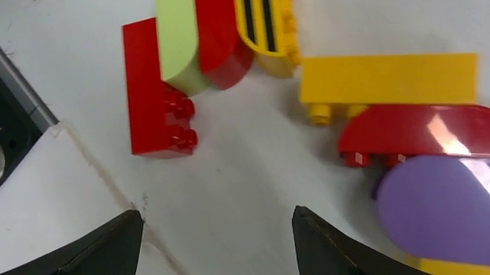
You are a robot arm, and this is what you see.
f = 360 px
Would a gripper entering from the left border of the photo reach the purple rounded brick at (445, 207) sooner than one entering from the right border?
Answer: No.
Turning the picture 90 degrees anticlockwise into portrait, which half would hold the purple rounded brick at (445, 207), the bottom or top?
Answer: Top.
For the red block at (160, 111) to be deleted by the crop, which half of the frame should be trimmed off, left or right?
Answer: Left.
